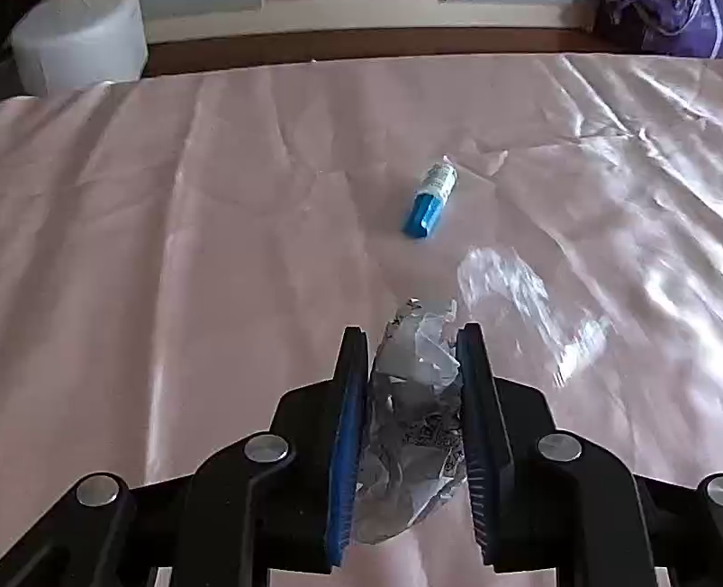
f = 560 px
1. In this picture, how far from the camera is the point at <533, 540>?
6.8 cm.
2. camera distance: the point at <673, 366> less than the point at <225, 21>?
Yes.
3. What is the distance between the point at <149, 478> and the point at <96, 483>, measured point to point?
17.4 cm.
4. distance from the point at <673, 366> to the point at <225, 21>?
141.9 cm.
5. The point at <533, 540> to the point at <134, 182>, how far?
36.0 cm.
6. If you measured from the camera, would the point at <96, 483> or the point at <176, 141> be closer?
The point at <96, 483>.
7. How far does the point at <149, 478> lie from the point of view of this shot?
22.9 cm.
